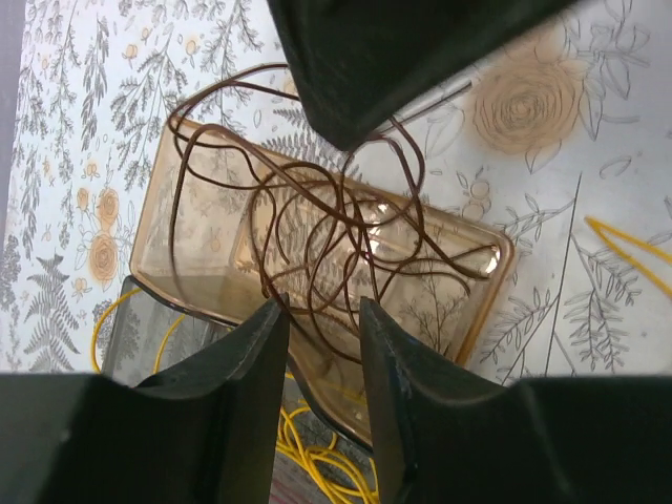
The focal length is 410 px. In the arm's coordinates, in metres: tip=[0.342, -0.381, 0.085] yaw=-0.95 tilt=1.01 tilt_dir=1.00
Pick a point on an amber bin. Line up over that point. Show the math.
Amber bin: at (217, 273)
Going straight down, the gripper lands at: (390, 296)
Offset right in the image: about -0.109 m
Offset up in the image: about 0.011 m
Image right, in the arm's axes = (cos(yaw), sin(yaw)) = (cos(-0.95), sin(-0.95)) = (0.582, -0.813)
Image up, in the arm's axes = (-sin(yaw), cos(yaw)) = (0.813, 0.582)
Move = offset right * image right + offset up * image up = -0.109 * (0.582, -0.813) + 0.011 * (0.813, 0.582) = (-0.054, 0.095) m
Goal = tip + move = (0.342, -0.381) + (-0.054, 0.095) = (0.288, -0.286) m
Length of the move = sqrt((-0.054)^2 + 0.095^2) = 0.109 m
Lined up to begin with (within 0.02 m)? 0.109 >= 0.02, so no
